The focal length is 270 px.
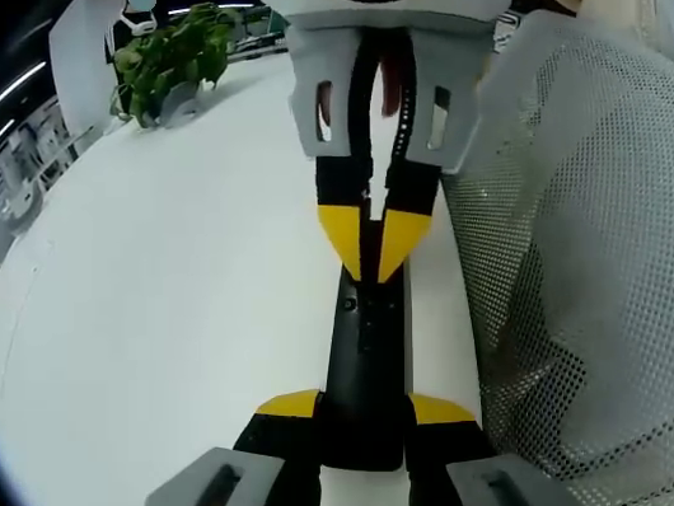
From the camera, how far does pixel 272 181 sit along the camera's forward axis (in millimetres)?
254

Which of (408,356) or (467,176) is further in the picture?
(467,176)

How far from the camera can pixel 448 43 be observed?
7.6 cm

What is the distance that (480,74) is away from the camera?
3.16 inches

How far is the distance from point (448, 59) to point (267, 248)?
167 millimetres

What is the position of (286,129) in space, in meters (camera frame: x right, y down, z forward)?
(-0.073, -0.172, 0.343)

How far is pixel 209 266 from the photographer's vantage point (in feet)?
0.620

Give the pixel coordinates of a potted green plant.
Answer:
(172, 60)

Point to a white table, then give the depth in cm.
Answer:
(173,314), 16.3 cm

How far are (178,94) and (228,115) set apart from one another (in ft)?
0.454

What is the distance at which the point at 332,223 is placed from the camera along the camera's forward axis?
13.3cm

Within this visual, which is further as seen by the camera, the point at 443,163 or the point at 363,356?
the point at 363,356

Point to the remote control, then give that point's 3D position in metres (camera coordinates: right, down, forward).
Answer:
(368, 352), at (0.015, 0.051, 0.130)

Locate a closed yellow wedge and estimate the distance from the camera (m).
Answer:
(373, 237), 0.144 m

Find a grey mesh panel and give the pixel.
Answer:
(607,290)

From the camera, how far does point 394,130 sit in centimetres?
31.8

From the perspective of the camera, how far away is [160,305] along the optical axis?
0.168m

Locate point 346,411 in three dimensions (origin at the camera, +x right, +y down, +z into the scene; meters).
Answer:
(0.003, 0.075, 0.112)

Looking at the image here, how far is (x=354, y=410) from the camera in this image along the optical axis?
0.365 feet

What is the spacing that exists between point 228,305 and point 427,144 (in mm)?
150

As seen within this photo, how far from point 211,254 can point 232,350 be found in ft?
0.276

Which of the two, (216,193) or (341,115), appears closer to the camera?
(341,115)
